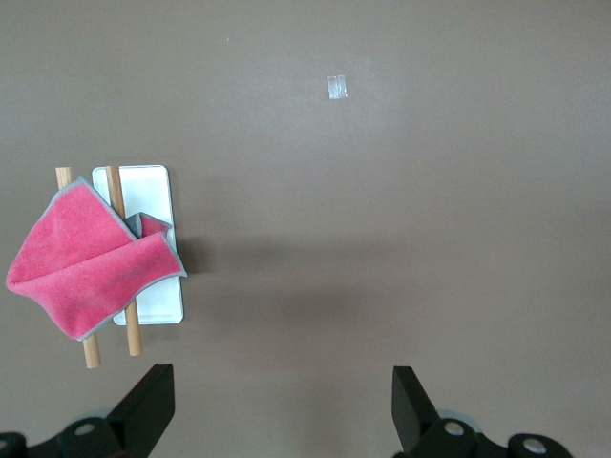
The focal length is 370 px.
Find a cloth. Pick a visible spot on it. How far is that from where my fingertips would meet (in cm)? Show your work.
Where the fingertips would meet: pixel (285, 372), depth ≈ 16.4 cm
Cloth: pixel (81, 264), depth ≈ 40.7 cm
Ahead = object depth - fingertip depth = 40.7 - 16.4 = 24.3 cm
Right of the fingertips ≈ -24.1 cm
Down from the fingertips ≈ -2.7 cm
Distance = √(ahead² + right² + down²) = √(24.3² + (-24.1)² + (-2.7)²) = 34.3 cm
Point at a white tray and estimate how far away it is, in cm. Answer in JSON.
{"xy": [145, 183], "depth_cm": 53.2}
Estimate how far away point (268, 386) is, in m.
0.600
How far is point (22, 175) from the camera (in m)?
0.534
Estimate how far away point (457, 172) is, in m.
0.542
